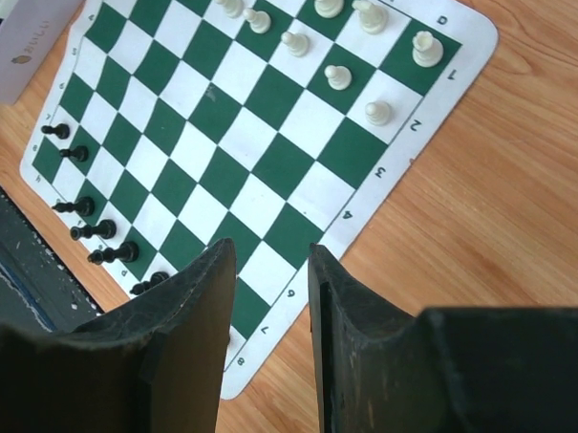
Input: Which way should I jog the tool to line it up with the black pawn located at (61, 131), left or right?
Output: Left
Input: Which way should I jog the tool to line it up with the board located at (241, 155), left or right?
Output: Left
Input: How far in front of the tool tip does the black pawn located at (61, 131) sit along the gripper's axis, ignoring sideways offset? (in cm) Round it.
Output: About 23 cm
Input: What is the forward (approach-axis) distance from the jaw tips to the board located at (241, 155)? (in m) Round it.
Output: About 0.15 m
